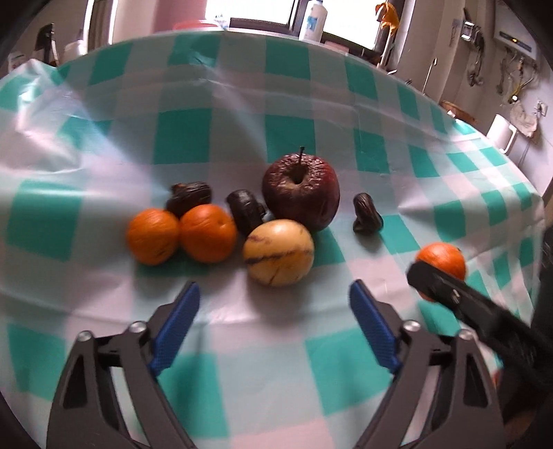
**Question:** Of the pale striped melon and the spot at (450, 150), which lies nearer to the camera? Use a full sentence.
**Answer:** In the depth comparison of the pale striped melon and the spot at (450, 150), the closer one is the pale striped melon.

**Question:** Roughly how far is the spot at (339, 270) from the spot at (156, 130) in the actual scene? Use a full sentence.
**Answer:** The spot at (339, 270) and the spot at (156, 130) are 8.5 inches apart.

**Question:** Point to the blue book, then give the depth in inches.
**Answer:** I can't spot any blue book.

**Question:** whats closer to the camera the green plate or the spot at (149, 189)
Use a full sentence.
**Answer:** This image doesn't seem to have a green plate in it.

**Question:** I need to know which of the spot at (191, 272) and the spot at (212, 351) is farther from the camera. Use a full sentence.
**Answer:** Between the spot at (191, 272) and the spot at (212, 351), the object deeper in the scene is the spot at (191, 272).

